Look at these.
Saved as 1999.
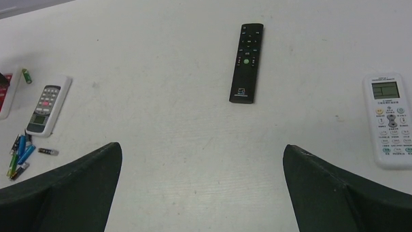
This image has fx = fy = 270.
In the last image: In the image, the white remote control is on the right.
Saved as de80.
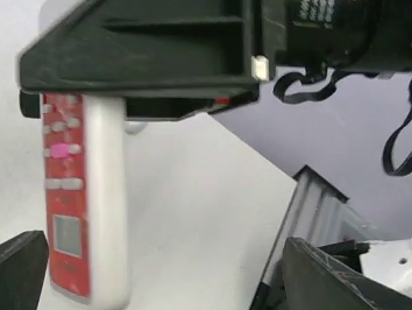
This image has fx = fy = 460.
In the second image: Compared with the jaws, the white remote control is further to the left in the image.
